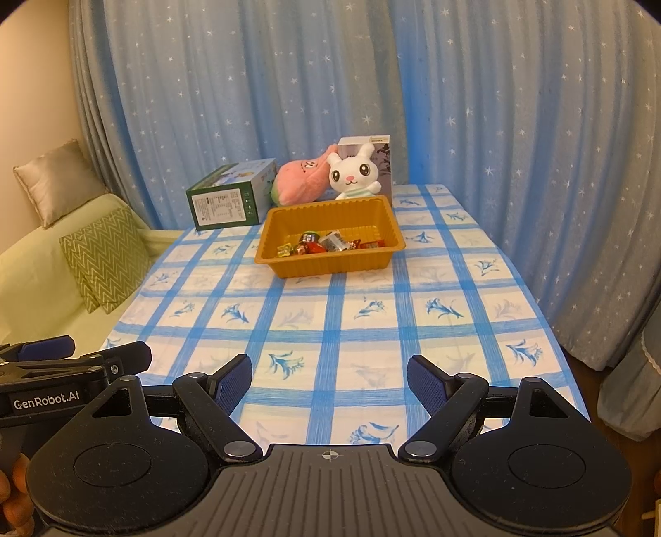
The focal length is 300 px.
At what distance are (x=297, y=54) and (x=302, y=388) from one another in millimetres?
998

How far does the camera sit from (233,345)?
1.544ft

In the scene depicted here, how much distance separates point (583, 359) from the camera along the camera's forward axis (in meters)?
1.060

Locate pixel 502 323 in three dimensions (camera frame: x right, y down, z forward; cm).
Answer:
(27.3, 5.9, 43.3)

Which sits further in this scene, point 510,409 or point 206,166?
point 206,166

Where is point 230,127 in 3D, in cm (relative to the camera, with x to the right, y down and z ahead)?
(-37.3, -59.5, 101.1)

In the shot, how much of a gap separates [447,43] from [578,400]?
3.084 ft

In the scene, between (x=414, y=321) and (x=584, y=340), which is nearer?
(x=414, y=321)

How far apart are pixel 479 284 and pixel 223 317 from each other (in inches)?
18.34

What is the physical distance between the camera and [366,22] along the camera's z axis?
63.9 centimetres

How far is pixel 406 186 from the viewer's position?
0.943m

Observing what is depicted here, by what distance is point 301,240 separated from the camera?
67.3cm

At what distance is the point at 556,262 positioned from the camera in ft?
3.077

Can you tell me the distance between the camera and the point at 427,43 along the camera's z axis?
68.5cm

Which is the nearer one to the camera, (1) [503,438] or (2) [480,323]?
(1) [503,438]

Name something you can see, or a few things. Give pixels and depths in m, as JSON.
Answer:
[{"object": "pink plush", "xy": [299, 182], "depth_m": 0.797}, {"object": "orange plastic tray", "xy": [330, 264], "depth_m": 0.573}, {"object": "green carton", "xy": [229, 194], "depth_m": 0.768}, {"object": "white rabbit plush", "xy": [353, 174], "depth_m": 0.704}]

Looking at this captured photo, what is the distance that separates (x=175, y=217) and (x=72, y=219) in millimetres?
564

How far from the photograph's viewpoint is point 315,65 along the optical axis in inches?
33.12
